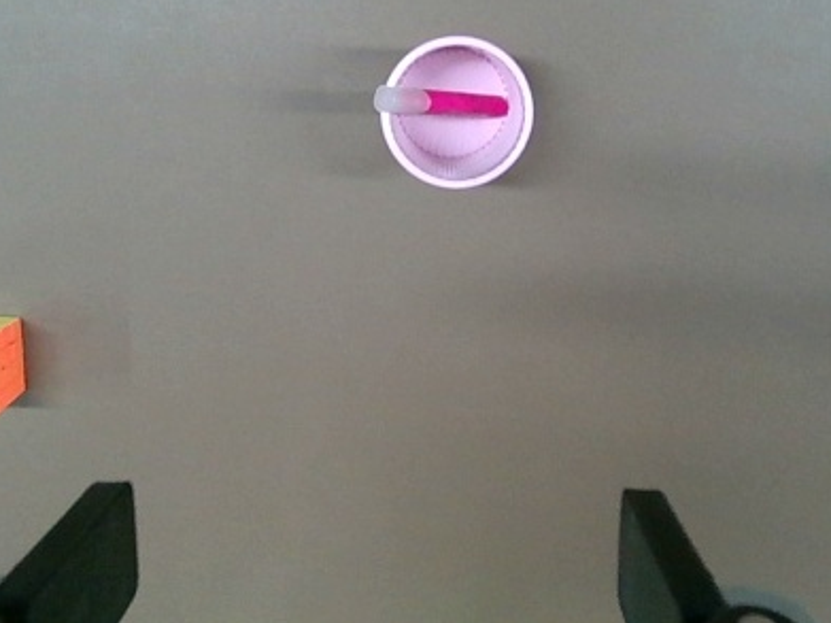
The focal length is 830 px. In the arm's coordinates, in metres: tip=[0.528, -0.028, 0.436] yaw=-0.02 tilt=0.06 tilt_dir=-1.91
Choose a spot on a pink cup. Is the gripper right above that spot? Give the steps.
Pink cup: pixel (449, 152)
Where the gripper would land: (426, 223)
Error right in the image ~ 0.017 m
Error up in the image ~ 0.052 m
Image right, in the arm's axes = (cos(yaw), sin(yaw)) = (cos(-0.02), sin(-0.02)) = (1.000, -0.020)
Image up, in the arm's axes = (-sin(yaw), cos(yaw)) = (0.020, 1.000)
Move = error right * image right + error up * image up = 0.017 * (1.000, -0.020) + 0.052 * (0.020, 1.000) = (0.018, 0.052) m
New position = tip + move = (0.528, -0.028) + (0.018, 0.052) = (0.546, 0.024) m
Distance to move = sqrt(0.018**2 + 0.052**2) = 0.055 m
Lined up (within 0.02 m)? 0.055 >= 0.02, so no
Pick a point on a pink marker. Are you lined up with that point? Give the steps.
Pink marker: pixel (392, 98)
Where the gripper would land: (426, 223)
Error right in the image ~ -0.016 m
Error up in the image ~ 0.090 m
Image right, in the arm's axes = (cos(yaw), sin(yaw)) = (cos(-0.02), sin(-0.02)) = (1.000, -0.020)
Image up, in the arm's axes = (-sin(yaw), cos(yaw)) = (0.020, 1.000)
Move = error right * image right + error up * image up = -0.016 * (1.000, -0.020) + 0.090 * (0.020, 1.000) = (-0.014, 0.090) m
New position = tip + move = (0.528, -0.028) + (-0.014, 0.090) = (0.514, 0.062) m
Distance to move = sqrt((-0.014)**2 + 0.090**2) = 0.091 m
Lined up (within 0.02 m)? 0.091 >= 0.02, so no
